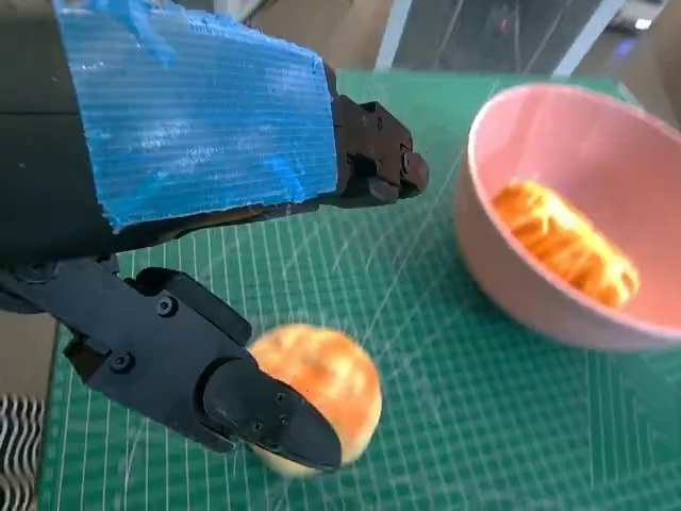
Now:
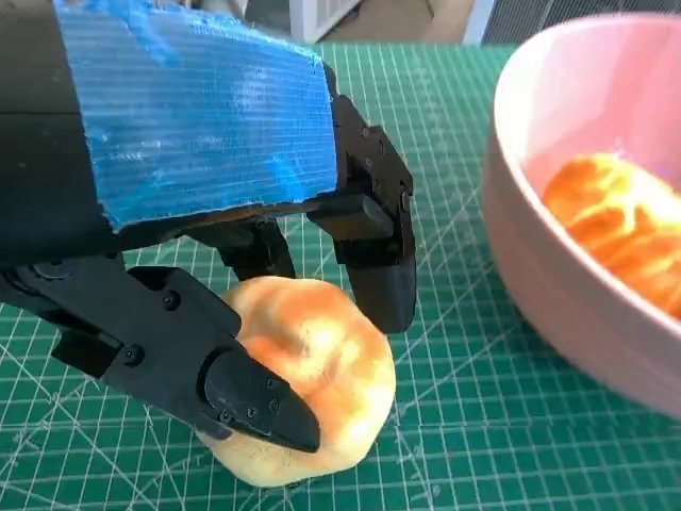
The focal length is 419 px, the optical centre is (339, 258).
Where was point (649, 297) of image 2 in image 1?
[558, 273]
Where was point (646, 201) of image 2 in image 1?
[555, 213]
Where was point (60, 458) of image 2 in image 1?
hidden
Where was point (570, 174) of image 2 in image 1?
[508, 194]
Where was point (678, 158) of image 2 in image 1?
[570, 173]
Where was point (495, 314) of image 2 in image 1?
[459, 289]
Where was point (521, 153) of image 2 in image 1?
[477, 179]
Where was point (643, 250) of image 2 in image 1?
[553, 245]
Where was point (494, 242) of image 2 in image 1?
[466, 243]
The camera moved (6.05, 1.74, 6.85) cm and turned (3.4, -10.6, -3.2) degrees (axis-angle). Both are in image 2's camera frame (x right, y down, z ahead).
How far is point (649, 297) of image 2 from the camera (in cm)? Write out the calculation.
In image 1: (558, 273)
Lens distortion: small
Without the rotation = (558, 273) rotated by (-3.4, 10.6, 3.2) degrees = (668, 318)
Parallax in y = 318 - 297 = 21 px
Pixels from centre = 318 - 258 = 60 px
Depth = (focal length * move down - pixels from centre * move ahead) / parallax = (419 * 1.74 - 60 * 6.85) / 21 = (729.06 - 411) / 21 = 318.06 / 21 = 15.1 cm
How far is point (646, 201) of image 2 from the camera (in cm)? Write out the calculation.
In image 1: (555, 213)
Lens distortion: small
Without the rotation = (555, 213) rotated by (-3.4, 10.6, 3.2) degrees = (665, 250)
Parallax in y = 250 - 201 = 49 px
Pixels from centre = 250 - 258 = -8 px
Depth = (focal length * move down - pixels from centre * move ahead) / parallax = (419 * 1.74 - (-8) * 6.85) / 49 = (729.06 - (-54.8)) / 49 = 783.86 / 49 = 16.0 cm
